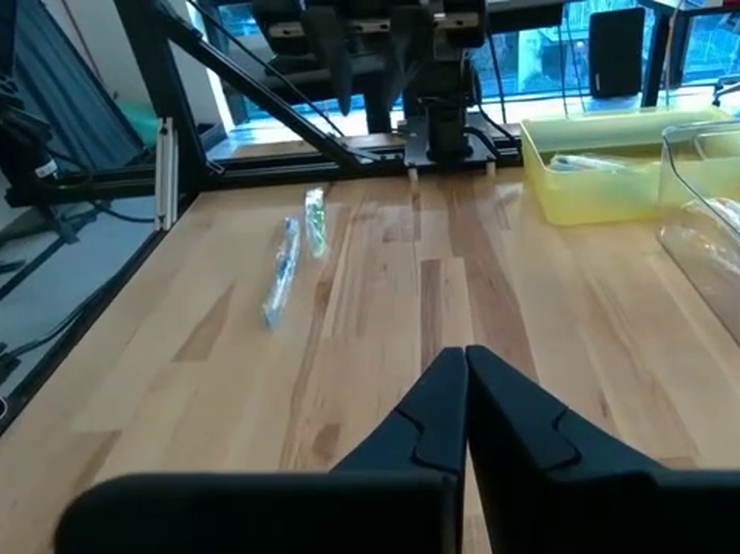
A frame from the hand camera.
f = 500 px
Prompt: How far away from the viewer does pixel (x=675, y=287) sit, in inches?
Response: About 16.5 in from the camera.

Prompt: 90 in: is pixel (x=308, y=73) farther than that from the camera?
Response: no

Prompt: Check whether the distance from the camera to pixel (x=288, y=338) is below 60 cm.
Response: yes

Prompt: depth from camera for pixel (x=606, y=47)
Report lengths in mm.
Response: It's roughly 2972 mm from the lens.

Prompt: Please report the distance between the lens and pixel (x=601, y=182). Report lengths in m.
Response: Roughly 0.496 m.

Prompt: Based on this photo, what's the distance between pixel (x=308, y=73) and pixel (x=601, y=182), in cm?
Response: About 66.9 cm.

